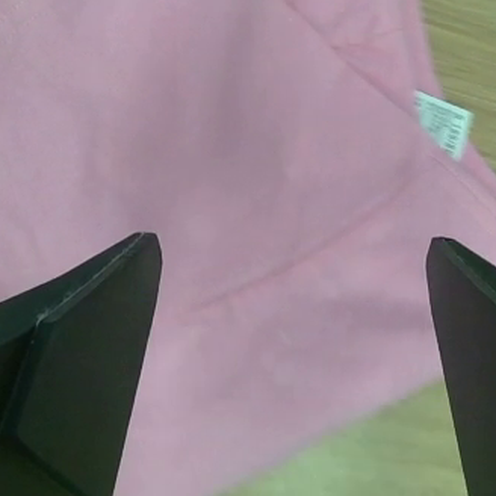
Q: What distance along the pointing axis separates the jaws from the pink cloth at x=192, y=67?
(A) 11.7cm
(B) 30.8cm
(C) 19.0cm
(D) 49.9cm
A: (A)
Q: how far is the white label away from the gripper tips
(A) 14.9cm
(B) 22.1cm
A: (A)
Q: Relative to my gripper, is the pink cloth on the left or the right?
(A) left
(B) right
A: (A)
